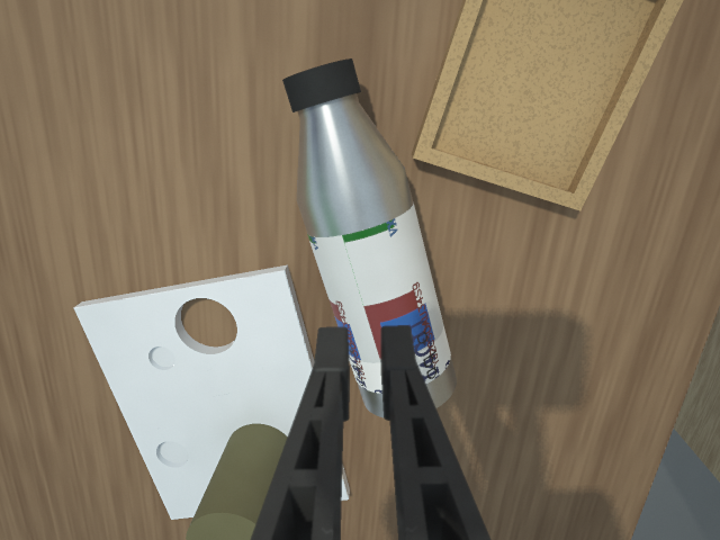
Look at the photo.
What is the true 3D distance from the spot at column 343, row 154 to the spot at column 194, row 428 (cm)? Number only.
20

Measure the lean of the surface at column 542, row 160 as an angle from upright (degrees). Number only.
90

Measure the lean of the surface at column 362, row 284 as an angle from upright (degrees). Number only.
81

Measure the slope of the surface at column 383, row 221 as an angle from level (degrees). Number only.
27

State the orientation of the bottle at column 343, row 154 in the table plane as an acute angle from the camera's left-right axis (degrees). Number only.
74

